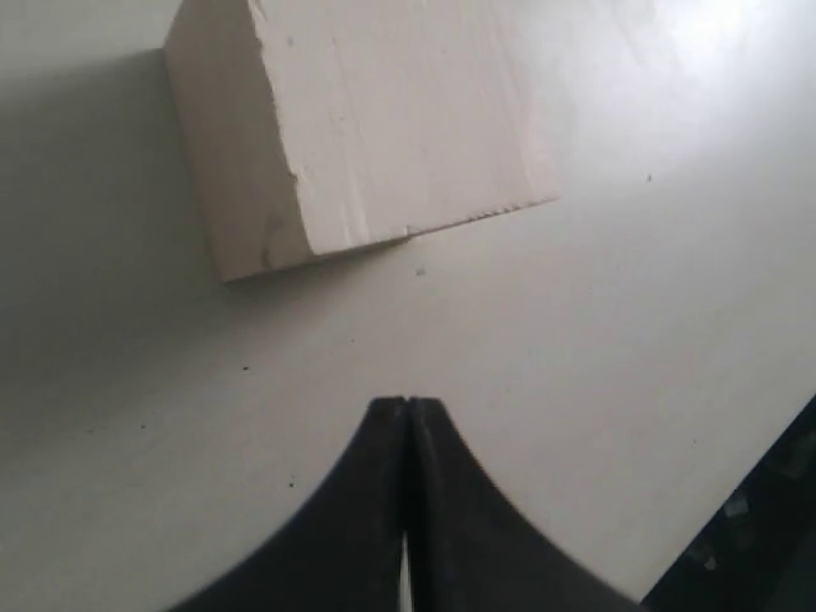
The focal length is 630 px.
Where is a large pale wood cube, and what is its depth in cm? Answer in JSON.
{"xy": [351, 121], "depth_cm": 14.3}
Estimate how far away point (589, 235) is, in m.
0.295
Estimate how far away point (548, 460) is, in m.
0.269
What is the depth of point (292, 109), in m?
0.137
